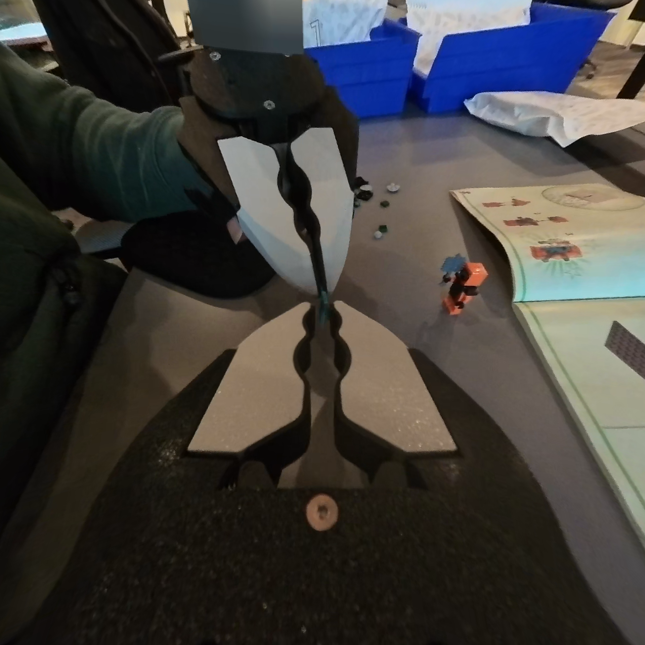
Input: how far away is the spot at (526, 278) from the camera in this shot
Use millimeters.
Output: About 218 millimeters
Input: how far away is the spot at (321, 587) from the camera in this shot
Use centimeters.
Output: About 4.1 centimeters
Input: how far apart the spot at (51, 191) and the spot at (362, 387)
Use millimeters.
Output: About 383 millimeters
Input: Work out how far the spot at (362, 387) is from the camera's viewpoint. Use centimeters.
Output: About 8.0 centimeters
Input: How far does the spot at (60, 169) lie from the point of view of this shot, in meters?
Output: About 0.270 meters
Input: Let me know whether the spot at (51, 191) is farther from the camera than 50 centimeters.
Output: No
